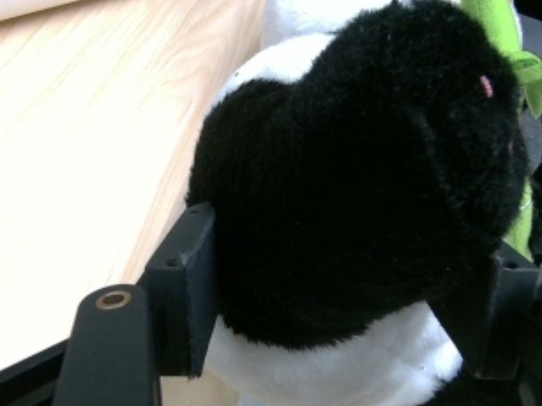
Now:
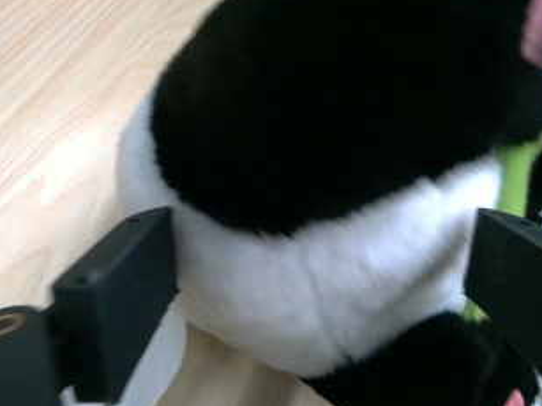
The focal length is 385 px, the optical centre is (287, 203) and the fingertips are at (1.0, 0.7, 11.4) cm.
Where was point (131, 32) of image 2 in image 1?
[153, 55]
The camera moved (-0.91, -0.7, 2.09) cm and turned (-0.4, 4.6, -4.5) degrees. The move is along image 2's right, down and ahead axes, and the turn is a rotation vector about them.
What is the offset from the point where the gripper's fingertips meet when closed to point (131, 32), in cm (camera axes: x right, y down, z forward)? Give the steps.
Match in image 1: (153, 55)
Lens distortion: small
Corrected for the turn = (153, 55) rotated by (0.4, -4.6, 4.5) degrees = (130, 36)
Disparity in y = 36 - 32 = 4 px, too small to triangulate
Depth: about 23.9 cm
Right of the camera = (x - centre x) * depth / focal length = (131 - 287) * 23.9 / 385 = -9.7 cm
Down from the camera = (y - centre y) * depth / focal length = (32 - 203) * 23.9 / 385 = -10.6 cm
Offset = (right, down, depth) - fingertips = (-9.7, -10.6, 23.9) - (1.0, 0.7, 11.4) = (-10.7, -11.3, 12.5) cm
Is that point where the fingertips would close? no
